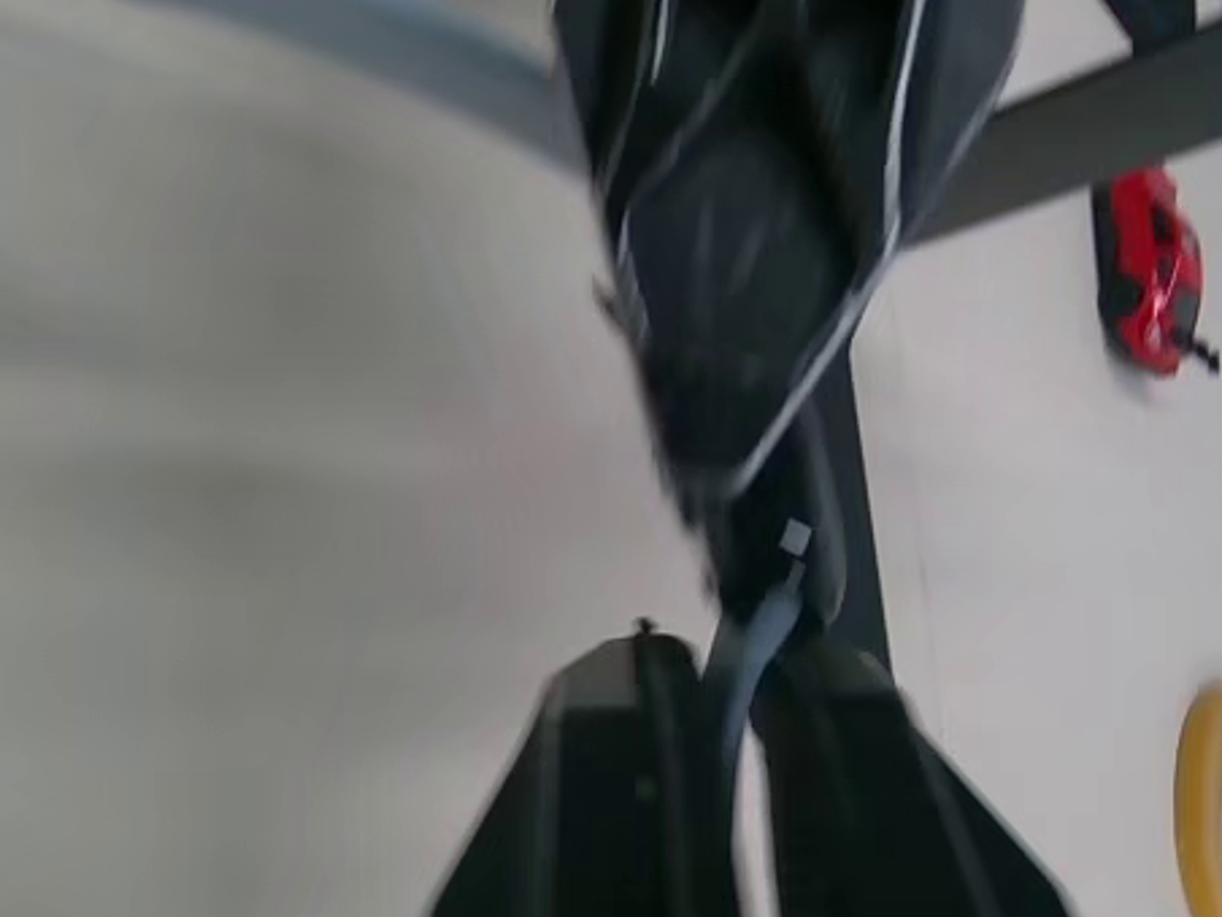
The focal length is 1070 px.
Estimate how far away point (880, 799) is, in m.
0.070
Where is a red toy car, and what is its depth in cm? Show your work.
Location: (1147, 244)
Edge pixels: (1097, 284), (1201, 266)
Size in the image = √((1201 - 1097)² + (284 - 266)²) = 106 px
Physical size ≈ 4.3 cm
Depth = focal length × physical size / size in the image = 1070 × 4.3 / 106 = 43.4 cm
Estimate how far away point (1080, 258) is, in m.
0.409
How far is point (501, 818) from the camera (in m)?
0.071
